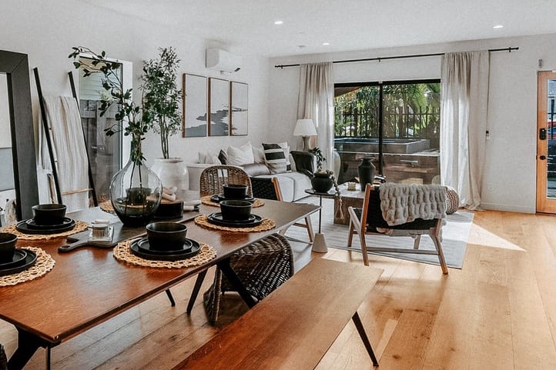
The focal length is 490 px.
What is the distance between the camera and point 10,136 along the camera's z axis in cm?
356

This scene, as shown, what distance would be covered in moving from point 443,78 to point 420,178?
1.50m

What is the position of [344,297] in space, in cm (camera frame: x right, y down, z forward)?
(25, 49, 244)

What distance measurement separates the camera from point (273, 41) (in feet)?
23.6

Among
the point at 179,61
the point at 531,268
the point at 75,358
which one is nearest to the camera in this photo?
the point at 75,358

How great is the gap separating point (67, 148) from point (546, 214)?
20.9 feet

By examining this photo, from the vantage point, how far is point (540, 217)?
7471mm

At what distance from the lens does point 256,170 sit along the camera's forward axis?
7.02m

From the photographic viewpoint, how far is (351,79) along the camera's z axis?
331 inches

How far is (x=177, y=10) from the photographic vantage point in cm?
495

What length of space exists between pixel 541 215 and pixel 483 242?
2.30 metres

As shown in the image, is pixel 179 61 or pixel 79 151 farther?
pixel 179 61

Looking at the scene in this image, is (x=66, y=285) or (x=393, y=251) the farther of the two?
(x=393, y=251)

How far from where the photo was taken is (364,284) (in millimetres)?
2635

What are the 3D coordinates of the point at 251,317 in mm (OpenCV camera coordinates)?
(-136, 520, 2074)

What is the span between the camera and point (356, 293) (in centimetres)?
251

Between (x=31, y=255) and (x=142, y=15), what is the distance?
4.18 m

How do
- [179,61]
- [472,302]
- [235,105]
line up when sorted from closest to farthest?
[472,302] → [179,61] → [235,105]

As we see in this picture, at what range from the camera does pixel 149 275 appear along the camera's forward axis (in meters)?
1.50

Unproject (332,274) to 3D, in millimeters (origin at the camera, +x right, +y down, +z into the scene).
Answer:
(226, 435, 2709)

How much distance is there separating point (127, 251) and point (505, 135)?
708 centimetres

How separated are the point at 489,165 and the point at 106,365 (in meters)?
6.70

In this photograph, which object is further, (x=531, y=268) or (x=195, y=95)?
(x=195, y=95)
